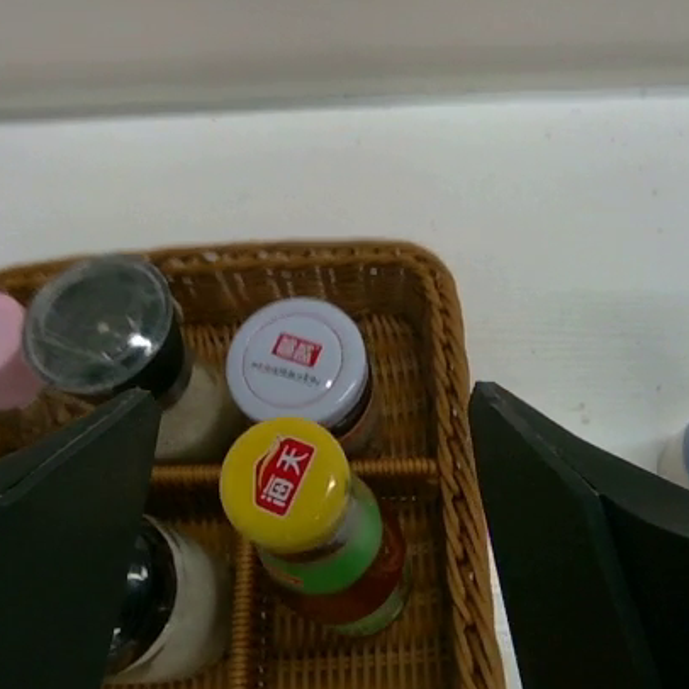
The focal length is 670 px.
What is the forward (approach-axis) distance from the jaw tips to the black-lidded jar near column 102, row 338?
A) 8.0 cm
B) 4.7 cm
A
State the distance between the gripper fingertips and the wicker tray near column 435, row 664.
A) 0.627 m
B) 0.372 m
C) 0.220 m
C
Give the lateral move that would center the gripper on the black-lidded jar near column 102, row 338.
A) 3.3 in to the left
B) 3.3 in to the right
A
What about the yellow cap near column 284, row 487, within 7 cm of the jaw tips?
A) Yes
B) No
A
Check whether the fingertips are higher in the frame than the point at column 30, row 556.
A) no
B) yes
B
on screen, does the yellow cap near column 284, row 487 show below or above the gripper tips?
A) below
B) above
A
